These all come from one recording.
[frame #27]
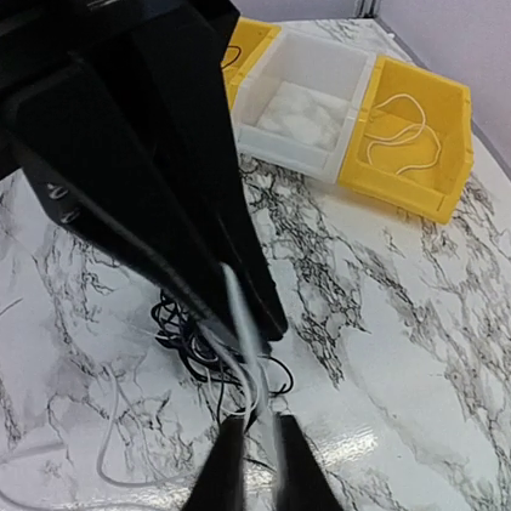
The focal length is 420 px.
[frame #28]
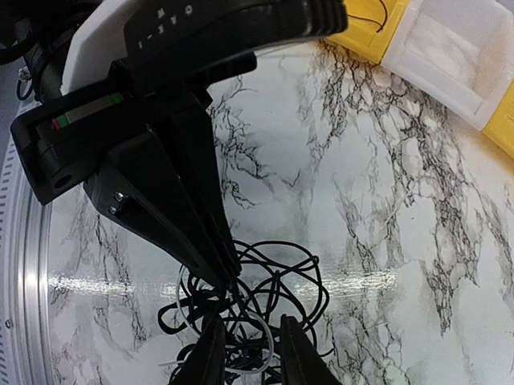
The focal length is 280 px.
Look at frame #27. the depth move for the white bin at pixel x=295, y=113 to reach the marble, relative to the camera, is closer
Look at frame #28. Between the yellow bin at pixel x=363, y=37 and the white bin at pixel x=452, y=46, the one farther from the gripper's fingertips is the white bin.
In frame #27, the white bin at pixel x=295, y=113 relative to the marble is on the left.
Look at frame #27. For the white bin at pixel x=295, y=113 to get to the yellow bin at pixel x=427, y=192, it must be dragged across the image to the right.
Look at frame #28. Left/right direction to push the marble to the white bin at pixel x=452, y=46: right.
